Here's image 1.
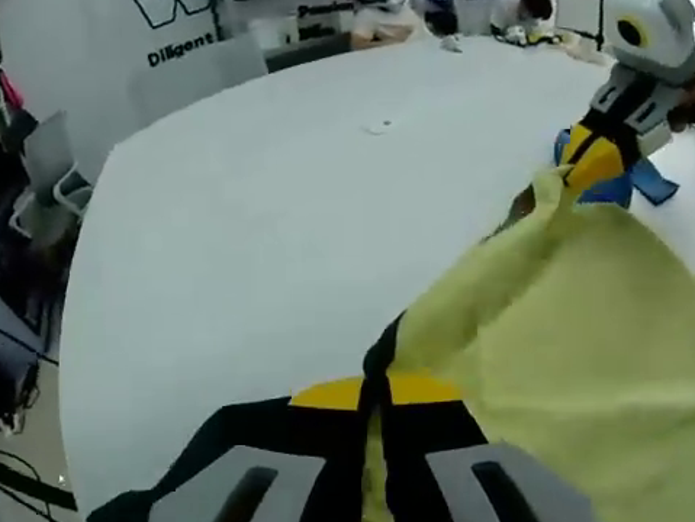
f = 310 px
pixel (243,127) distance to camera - 47.1 cm
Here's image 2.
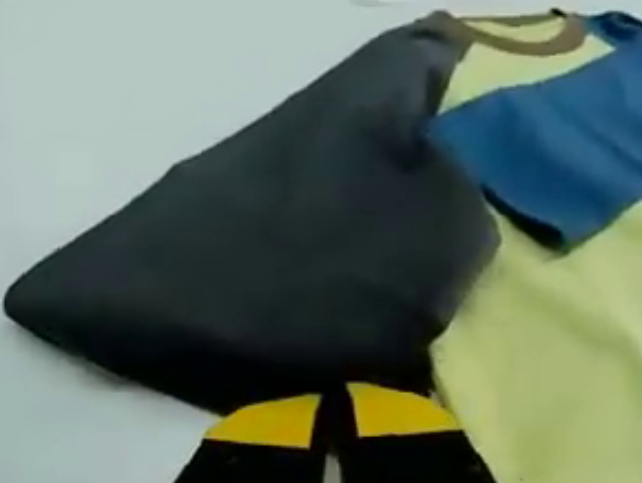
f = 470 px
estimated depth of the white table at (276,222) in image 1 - 28.1 cm
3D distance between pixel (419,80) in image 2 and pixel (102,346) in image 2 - 20.3 cm
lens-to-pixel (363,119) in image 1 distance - 41.6 cm
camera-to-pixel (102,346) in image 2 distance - 13.5 cm
